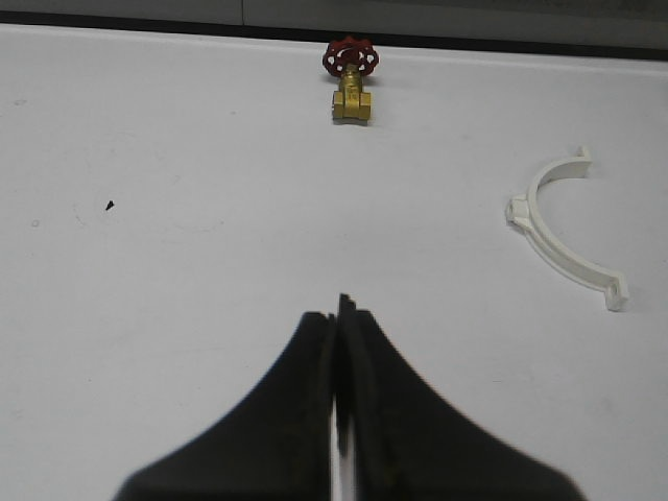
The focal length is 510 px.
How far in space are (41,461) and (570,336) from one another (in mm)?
333

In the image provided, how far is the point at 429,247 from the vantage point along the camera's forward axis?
388 millimetres

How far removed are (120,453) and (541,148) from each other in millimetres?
403

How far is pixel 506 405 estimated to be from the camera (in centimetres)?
31.9

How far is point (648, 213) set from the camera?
42.3cm

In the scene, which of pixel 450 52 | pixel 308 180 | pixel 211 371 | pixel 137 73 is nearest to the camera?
pixel 211 371

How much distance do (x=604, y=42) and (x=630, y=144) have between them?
142mm

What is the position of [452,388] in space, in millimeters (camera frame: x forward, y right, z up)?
(323, 74, -102)

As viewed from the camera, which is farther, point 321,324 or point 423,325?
point 423,325

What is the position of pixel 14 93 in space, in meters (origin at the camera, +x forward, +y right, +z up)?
(0.458, -0.285, 0.119)

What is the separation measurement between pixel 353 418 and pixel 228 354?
256 mm

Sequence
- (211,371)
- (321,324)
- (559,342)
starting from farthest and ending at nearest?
(559,342) → (211,371) → (321,324)

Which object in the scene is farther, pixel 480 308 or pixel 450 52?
pixel 450 52

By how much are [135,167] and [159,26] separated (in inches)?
7.81

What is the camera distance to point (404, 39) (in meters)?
0.548

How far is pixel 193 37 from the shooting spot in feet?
1.730

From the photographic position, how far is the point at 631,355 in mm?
345

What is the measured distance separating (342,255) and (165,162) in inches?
6.63

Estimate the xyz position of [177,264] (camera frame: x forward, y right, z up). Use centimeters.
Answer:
(36.4, -11.1, -2.6)

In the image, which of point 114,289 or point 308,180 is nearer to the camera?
point 114,289

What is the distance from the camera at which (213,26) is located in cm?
53.8

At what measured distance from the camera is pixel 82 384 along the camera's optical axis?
0.310 m

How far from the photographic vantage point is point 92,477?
28.0 cm
